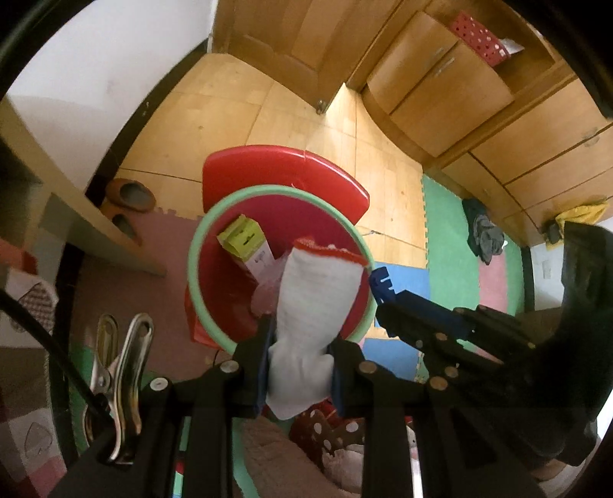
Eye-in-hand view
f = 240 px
Question: Can you tell if pixel (430, 136) is closer to the camera than pixel (318, 385)?
A) No
B) Yes
Answer: A) No

Question: Is pixel (452, 277) further back in the scene than pixel (284, 394)?
A) Yes
B) No
Answer: A) Yes

Question: From the camera, how far is pixel (163, 185)?
A) 34cm
B) 73cm
Answer: B) 73cm

